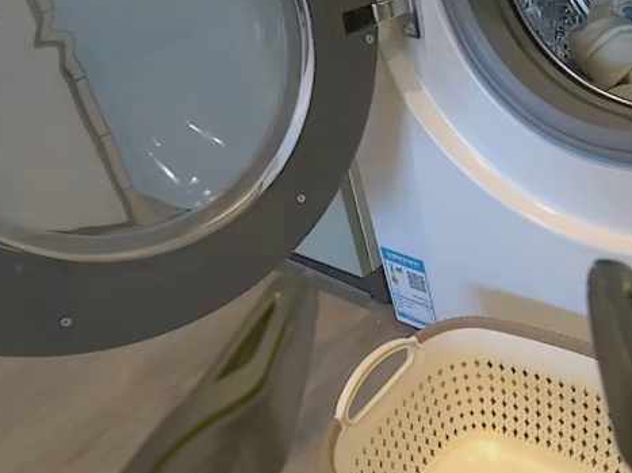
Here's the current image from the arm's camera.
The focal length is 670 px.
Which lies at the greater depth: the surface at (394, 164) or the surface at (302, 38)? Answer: the surface at (394, 164)
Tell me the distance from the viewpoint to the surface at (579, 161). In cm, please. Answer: approx. 54.0 centimetres
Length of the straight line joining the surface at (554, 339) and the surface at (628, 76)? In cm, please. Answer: approx. 27.6 centimetres
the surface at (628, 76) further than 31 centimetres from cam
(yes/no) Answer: yes
